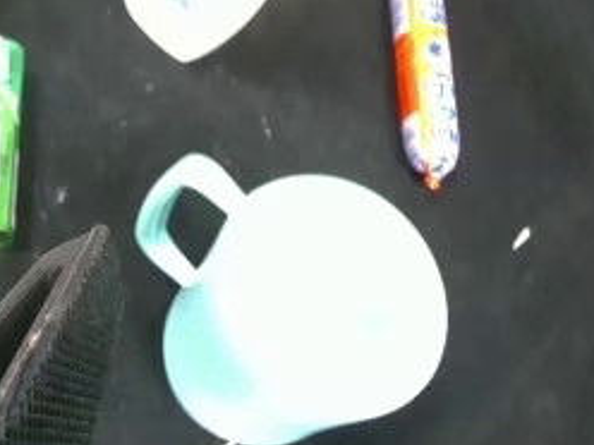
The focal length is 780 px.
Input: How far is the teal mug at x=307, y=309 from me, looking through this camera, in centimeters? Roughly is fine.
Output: Looks like 23 cm.
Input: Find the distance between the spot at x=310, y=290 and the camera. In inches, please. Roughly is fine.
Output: It's about 9 in away.
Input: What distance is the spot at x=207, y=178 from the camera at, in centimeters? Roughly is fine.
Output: Close to 24 cm.
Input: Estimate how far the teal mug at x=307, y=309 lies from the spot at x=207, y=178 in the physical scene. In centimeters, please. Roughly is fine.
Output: Around 5 cm.
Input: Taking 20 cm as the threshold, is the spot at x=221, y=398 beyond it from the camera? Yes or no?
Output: Yes
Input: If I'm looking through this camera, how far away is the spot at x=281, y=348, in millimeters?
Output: 222 mm or so.
